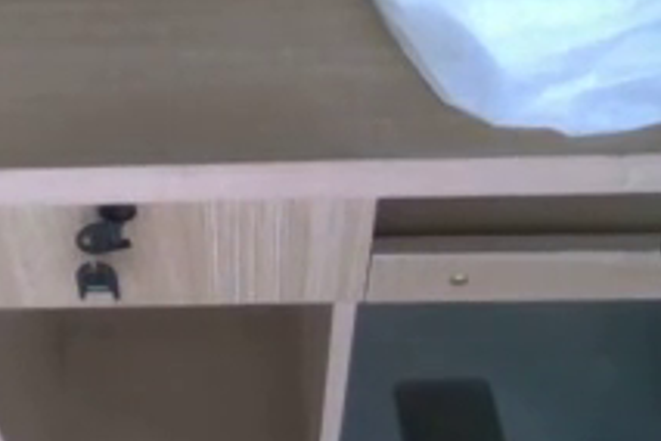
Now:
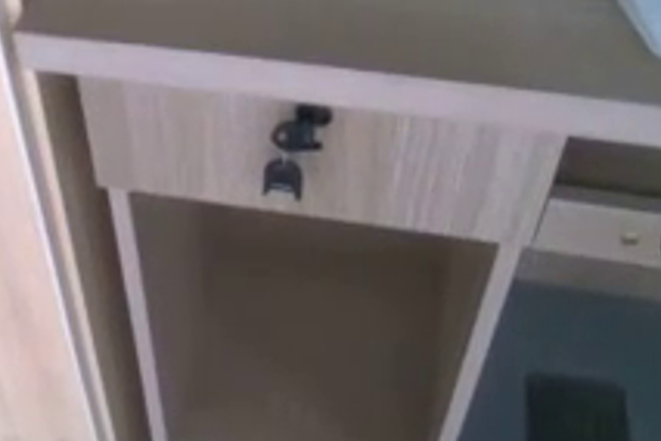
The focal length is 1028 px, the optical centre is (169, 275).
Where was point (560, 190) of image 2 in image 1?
[381, 245]
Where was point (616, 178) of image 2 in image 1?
[433, 224]
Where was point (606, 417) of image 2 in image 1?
[477, 414]
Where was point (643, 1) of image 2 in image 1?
[426, 52]
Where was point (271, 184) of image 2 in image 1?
[86, 287]
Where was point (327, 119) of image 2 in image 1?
[132, 215]
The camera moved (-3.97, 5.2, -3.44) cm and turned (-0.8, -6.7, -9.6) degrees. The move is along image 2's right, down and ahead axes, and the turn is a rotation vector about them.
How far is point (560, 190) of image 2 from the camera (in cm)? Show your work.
In image 1: (381, 245)
Lens distortion: small
Corrected for the turn = (381, 245) rotated by (0.8, 6.7, 9.6) degrees = (513, 277)
Parallax in y = 277 − 190 = 87 px
Pixels from centre = 277 − 275 = 2 px
Depth = (focal length × move down − pixels from centre × move ahead) / parallax = (1028 × 5.2 − 2 × (-3.44)) / 87 = (5345.6 − (-6.88)) / 87 = 5352.48 / 87 = 61.5 cm
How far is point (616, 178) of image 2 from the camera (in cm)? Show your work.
In image 1: (433, 224)
Lens distortion: small
Corrected for the turn = (433, 224) rotated by (0.8, 6.7, 9.6) degrees = (572, 264)
Parallax in y = 264 − 178 = 86 px
Pixels from centre = 264 − 275 = -11 px
Depth = (focal length × move down − pixels from centre × move ahead) / parallax = (1028 × 5.2 − (-11) × (-3.44)) / 86 = (5345.6 − 37.84) / 86 = 5307.76 / 86 = 61.7 cm
